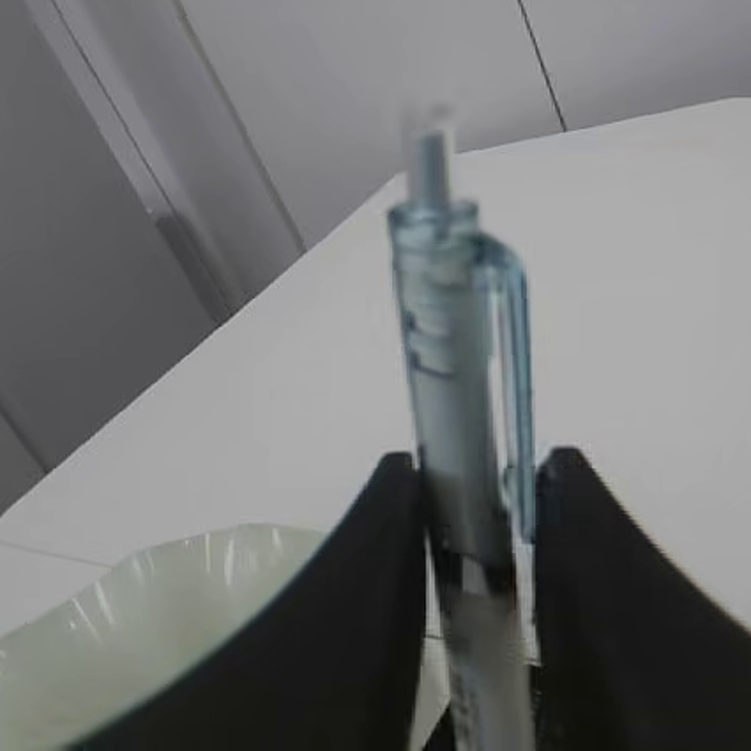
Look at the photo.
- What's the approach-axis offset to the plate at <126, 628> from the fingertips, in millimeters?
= 202
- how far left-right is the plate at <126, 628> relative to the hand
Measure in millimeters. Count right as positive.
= -154
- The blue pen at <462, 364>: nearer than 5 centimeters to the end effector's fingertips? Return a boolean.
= true
